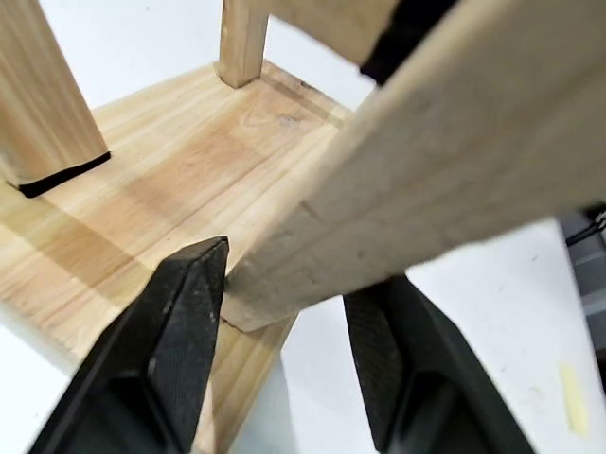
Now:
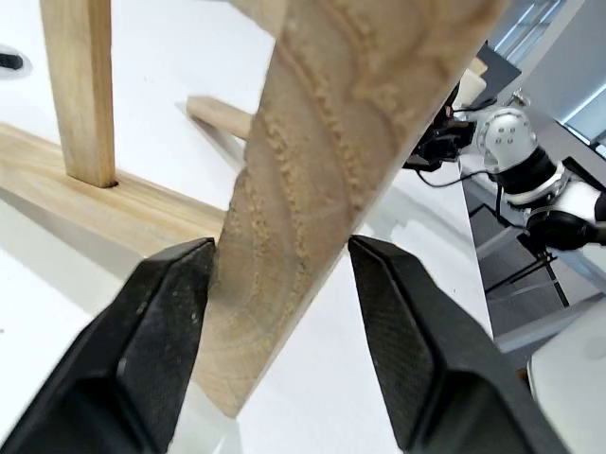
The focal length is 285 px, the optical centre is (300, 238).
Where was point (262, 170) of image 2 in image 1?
moved
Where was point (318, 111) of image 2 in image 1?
moved
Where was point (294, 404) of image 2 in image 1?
[331, 412]
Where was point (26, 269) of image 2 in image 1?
out of view
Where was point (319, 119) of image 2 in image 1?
moved
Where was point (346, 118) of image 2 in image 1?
moved
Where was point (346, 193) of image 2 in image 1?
moved
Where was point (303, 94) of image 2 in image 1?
moved
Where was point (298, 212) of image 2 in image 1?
moved
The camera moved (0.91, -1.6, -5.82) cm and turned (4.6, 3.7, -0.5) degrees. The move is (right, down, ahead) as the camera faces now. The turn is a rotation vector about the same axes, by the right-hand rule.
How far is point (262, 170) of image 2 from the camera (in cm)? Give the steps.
Same point in image 1: it moved, so can't triangulate
Depth: about 7.7 cm
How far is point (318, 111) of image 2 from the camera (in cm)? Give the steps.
Same point in image 1: it moved, so can't triangulate
Depth: about 6.5 cm
